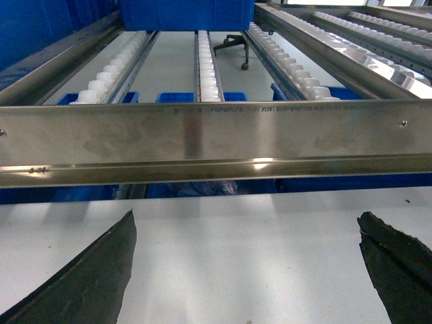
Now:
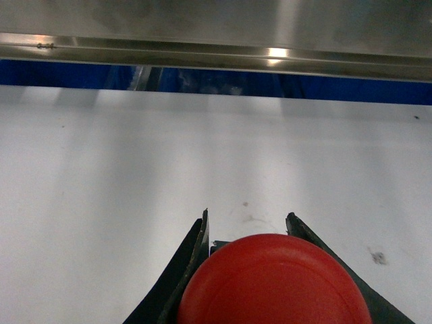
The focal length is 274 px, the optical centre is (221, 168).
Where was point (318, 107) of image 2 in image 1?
[309, 201]
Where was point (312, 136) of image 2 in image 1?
[309, 232]
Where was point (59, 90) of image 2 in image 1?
[48, 206]
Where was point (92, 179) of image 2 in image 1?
hidden
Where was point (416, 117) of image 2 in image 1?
[407, 201]
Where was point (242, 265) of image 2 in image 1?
out of view
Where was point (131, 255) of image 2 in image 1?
out of view
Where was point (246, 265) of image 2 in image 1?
moved
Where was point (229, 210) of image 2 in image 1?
out of view
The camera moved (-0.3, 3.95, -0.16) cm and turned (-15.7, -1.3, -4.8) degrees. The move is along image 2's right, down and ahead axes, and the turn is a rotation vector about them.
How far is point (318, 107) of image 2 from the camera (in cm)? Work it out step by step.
Match in image 1: (309, 201)
Lens distortion: small
Without the rotation = (309, 201) rotated by (15.7, 1.3, 4.8) degrees = (316, 133)
Shift in y = 133 - 107 = 26 px
Pixels from centre = 133 - 168 = -35 px
Depth = (focal length * move down - pixels from centre * move ahead) / shift = (274 * 3.95 - (-35) * (-0.16)) / 26 = (1082.3 - 5.6) / 26 = 1076.7 / 26 = 41.4 cm
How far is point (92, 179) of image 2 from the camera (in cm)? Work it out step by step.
Match in image 1: hidden, so can't triangulate
Depth ~ 32.1 cm
